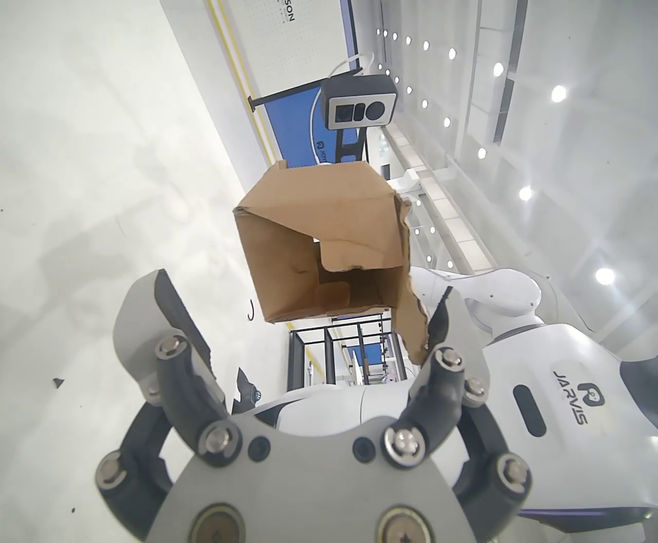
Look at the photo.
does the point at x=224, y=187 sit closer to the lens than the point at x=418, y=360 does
No
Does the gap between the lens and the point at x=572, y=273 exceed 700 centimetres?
No
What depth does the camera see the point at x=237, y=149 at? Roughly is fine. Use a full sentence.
From the viewpoint of this photo, the point at x=237, y=149 is 218 centimetres away.
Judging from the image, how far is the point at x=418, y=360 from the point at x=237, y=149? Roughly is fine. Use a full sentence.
A string stretched from the point at x=418, y=360 to the point at x=237, y=149 would measure 249 centimetres.
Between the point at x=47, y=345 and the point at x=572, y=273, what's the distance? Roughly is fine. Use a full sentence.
The real-world distance between the point at x=47, y=345 and the point at x=572, y=273 is approximately 534 centimetres.
